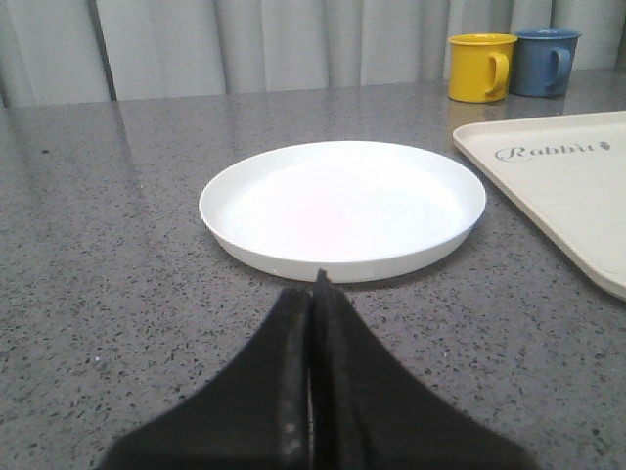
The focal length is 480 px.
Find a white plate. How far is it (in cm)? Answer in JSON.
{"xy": [342, 207], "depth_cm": 33.7}
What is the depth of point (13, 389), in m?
0.201
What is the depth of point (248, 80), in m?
0.689
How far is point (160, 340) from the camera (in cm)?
22.4
